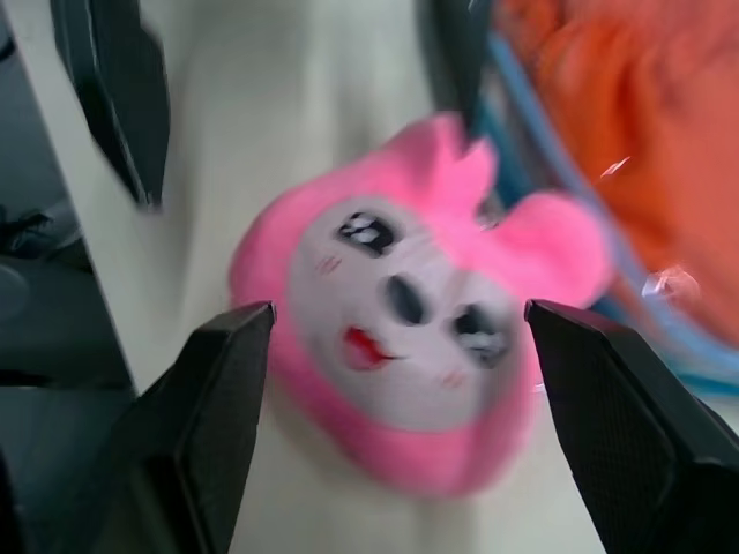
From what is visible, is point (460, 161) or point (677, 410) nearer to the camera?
point (677, 410)

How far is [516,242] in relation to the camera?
0.135 meters

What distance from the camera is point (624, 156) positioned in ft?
0.625

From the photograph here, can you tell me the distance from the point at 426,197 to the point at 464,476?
2.96 inches

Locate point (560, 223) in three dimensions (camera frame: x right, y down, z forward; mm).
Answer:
(60, -16, 137)

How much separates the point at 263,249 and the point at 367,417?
0.170ft

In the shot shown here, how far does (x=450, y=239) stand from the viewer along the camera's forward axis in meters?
0.126

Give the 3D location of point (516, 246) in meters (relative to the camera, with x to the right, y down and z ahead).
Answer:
(0.045, -0.009, 0.134)

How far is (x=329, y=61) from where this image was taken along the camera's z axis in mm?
232

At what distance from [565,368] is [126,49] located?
119 mm

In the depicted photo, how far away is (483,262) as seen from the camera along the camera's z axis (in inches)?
4.84

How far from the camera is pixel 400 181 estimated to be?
13.4 cm

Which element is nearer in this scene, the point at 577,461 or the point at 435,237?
the point at 577,461

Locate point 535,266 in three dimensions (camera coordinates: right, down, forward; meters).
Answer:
(0.049, -0.003, 0.130)

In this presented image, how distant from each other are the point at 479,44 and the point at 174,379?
10.6 centimetres

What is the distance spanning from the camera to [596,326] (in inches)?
3.03

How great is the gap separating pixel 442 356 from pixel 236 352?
0.053 meters

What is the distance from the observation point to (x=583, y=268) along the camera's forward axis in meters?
0.134

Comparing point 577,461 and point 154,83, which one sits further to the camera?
point 154,83

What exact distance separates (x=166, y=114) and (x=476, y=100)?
0.081 m

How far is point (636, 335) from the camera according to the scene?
0.072 m
